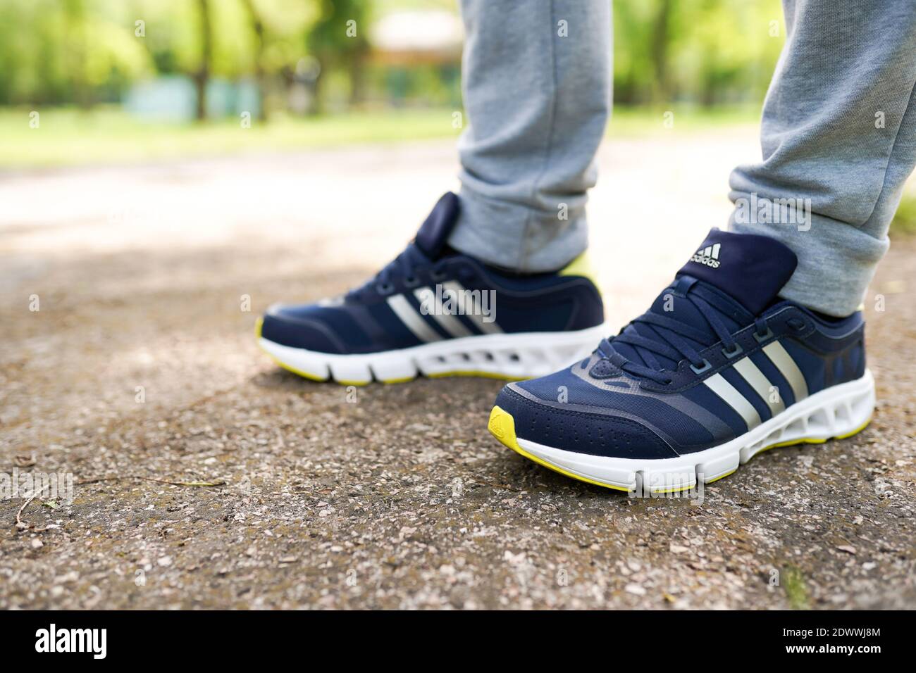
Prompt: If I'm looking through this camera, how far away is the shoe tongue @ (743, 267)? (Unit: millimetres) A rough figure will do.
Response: 756 millimetres

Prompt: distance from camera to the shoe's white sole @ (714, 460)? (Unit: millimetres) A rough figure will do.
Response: 743 millimetres

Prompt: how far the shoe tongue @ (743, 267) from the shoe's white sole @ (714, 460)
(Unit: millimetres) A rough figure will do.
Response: 133 millimetres

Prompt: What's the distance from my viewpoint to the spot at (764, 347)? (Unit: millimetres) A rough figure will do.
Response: 763 millimetres

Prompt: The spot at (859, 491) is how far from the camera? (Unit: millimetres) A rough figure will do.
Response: 735 millimetres

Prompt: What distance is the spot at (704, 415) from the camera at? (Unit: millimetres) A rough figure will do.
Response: 742 millimetres

